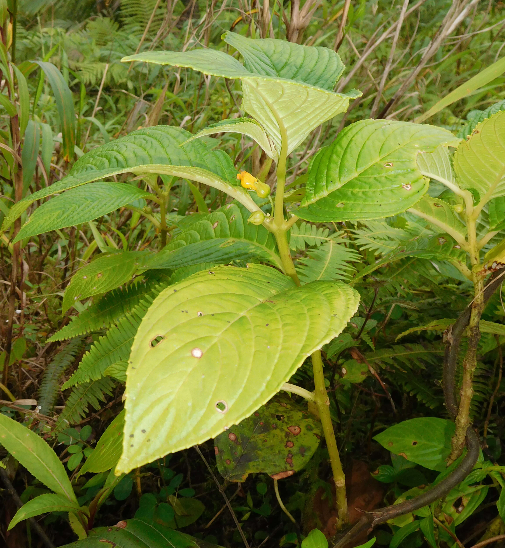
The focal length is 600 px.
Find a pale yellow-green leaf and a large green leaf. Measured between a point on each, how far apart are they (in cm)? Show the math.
Pale yellow-green leaf: at (221, 353), depth: about 33.5 cm
Large green leaf: at (146, 160), depth: about 45.5 cm
Difference across the image: about 14.6 cm
Depth difference = 45.5 - 33.5 = 12.0 cm
Distance = sqrt(difference across the image^2 + depth difference^2) = sqrt(14.6^2 + 12.0^2) = 18.9 cm
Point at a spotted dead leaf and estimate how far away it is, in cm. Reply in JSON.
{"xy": [269, 441], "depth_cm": 49.6}
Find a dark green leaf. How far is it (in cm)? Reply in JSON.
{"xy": [78, 205], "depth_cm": 46.9}
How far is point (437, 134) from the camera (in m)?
0.403
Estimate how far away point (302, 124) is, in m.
0.397
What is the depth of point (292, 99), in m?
0.373
